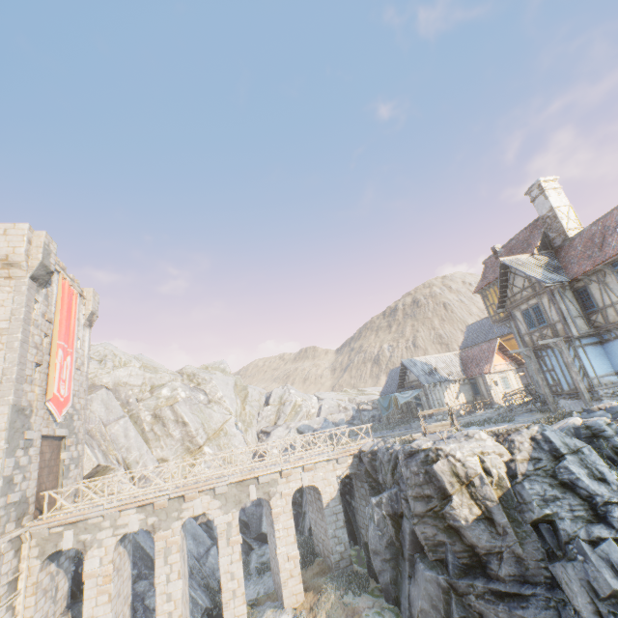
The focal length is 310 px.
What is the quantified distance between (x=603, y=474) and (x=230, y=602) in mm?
17439

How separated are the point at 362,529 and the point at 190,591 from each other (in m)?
11.7

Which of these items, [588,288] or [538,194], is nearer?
[588,288]

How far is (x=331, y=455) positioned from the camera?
1916 cm

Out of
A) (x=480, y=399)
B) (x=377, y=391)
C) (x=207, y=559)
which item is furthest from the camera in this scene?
(x=377, y=391)

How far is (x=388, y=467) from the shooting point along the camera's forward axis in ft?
53.2

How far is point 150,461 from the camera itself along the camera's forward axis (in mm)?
27766

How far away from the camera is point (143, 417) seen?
3125cm

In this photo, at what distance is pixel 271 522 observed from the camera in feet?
59.3

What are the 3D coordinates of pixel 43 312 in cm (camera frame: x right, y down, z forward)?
(-1504, 19, 1753)

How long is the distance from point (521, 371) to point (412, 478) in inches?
975

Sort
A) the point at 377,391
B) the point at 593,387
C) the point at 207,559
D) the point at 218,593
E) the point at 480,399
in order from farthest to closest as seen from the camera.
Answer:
the point at 377,391 → the point at 480,399 → the point at 207,559 → the point at 218,593 → the point at 593,387

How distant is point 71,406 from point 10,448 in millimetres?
6639

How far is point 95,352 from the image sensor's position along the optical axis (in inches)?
1300

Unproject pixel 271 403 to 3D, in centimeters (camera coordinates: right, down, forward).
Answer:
(-502, 1271, 4172)

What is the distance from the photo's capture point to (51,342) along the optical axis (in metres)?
18.1

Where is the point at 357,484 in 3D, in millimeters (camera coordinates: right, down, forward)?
(3257, 11707, 20641)

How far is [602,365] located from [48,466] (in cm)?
3115

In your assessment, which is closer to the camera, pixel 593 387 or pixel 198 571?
pixel 593 387

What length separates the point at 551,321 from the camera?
18281 millimetres

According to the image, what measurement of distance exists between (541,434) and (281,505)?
13.6 meters

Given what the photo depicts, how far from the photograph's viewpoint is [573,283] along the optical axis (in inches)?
696

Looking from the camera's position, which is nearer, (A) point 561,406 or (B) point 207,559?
(A) point 561,406
